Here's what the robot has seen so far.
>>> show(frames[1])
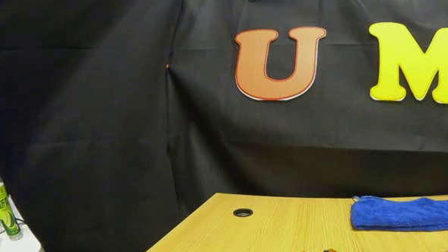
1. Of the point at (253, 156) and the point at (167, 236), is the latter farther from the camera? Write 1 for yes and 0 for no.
0
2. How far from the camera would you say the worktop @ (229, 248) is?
approx. 0.423 m
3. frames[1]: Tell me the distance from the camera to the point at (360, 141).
approx. 0.603 m
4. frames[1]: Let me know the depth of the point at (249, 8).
approx. 0.820 m
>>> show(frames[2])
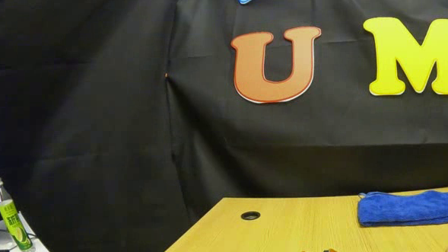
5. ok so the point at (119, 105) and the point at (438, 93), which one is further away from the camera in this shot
the point at (119, 105)
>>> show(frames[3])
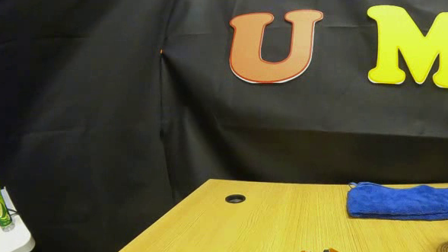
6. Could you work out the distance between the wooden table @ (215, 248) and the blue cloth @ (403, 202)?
approx. 0.414 m
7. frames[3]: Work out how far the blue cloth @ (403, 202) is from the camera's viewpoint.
approx. 0.399 m
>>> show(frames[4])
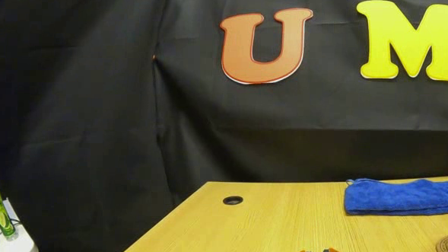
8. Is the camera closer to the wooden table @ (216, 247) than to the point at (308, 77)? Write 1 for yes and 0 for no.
1
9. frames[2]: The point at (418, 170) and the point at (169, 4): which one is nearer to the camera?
the point at (418, 170)
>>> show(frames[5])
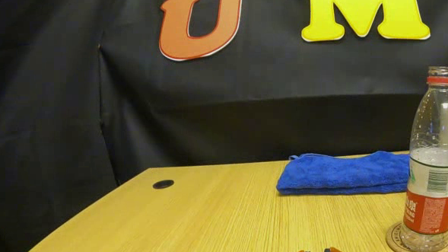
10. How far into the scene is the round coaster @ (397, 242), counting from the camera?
approx. 0.192 m
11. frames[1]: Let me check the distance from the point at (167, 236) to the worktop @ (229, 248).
approx. 0.148 m
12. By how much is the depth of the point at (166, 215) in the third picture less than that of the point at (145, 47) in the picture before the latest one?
0.290 m
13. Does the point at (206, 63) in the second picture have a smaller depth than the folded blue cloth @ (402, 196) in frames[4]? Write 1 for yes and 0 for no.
0
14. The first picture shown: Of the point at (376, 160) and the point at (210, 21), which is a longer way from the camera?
the point at (210, 21)
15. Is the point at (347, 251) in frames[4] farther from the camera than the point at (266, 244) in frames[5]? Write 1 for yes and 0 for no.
1
